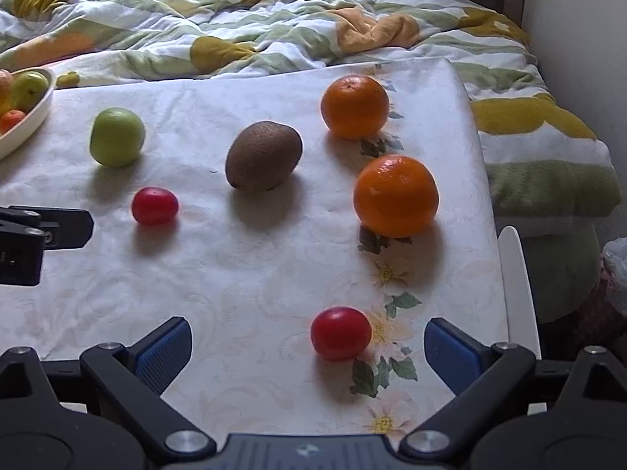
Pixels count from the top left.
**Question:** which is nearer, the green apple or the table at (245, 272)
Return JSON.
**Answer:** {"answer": "table"}

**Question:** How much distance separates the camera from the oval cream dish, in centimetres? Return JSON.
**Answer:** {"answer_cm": 34.6}

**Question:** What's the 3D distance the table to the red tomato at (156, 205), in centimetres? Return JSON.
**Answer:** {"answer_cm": 8.1}

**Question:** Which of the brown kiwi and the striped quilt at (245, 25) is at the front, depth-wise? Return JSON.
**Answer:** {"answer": "brown kiwi"}

